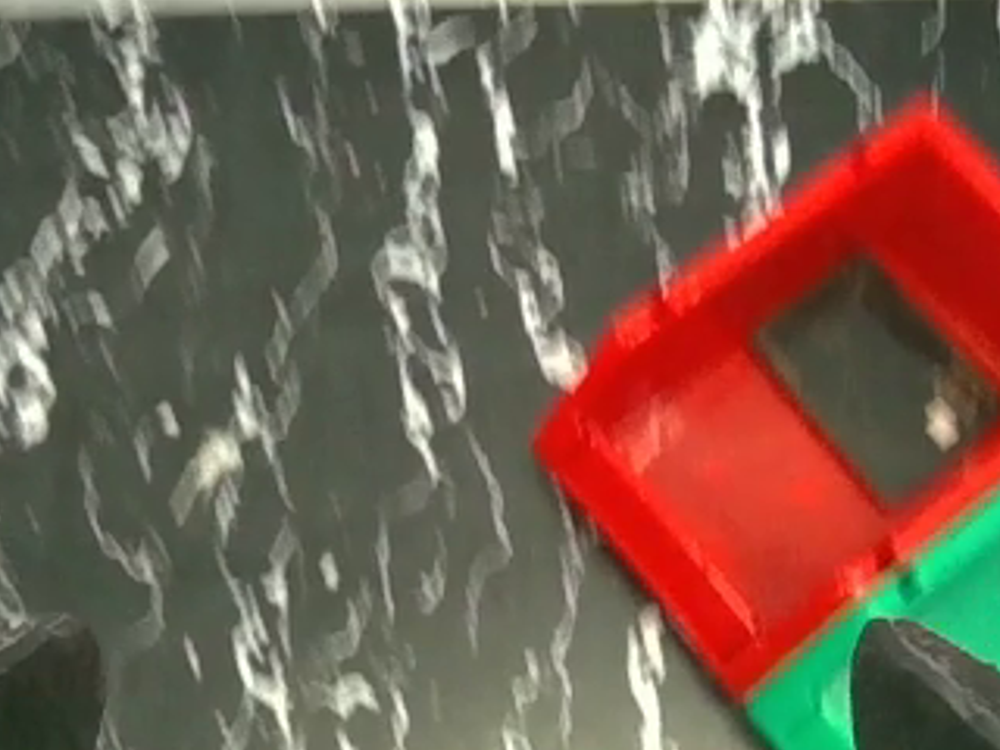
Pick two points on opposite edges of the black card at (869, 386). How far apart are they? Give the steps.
Actual span ≈ 6.1 cm
Opposite edges: (821, 432), (930, 329)
Span in pixels = √((930 - 821)² + (432 - 329)²) = 150 px
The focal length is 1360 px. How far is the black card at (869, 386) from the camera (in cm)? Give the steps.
Distance = focal length × actual span / span in pixels = 1360 × 6.1 / 150 = 55.3 cm
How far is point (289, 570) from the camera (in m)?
0.51
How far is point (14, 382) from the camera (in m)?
0.54
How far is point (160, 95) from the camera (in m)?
0.58
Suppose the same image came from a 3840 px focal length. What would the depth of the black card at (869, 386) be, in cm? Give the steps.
Distance = focal length × actual span / span in pixels = 3840 × 6.1 / 150 = 156.2 cm
